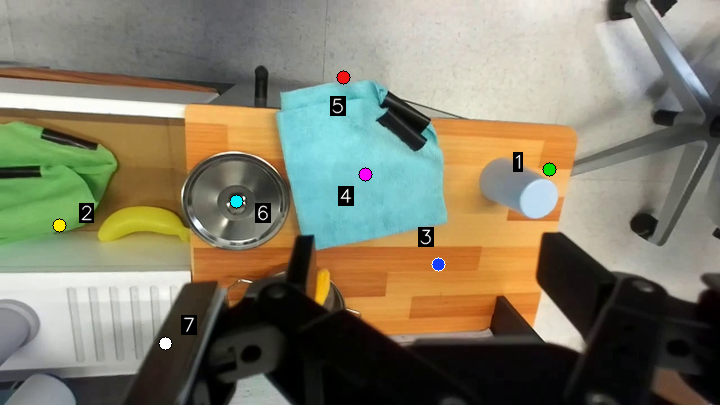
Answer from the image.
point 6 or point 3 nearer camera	point 6
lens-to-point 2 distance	437 millimeters
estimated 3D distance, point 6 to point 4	131 millimeters
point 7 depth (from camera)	92 millimeters
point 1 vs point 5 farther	point 5
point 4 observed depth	424 millimeters
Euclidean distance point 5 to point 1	602 millimeters
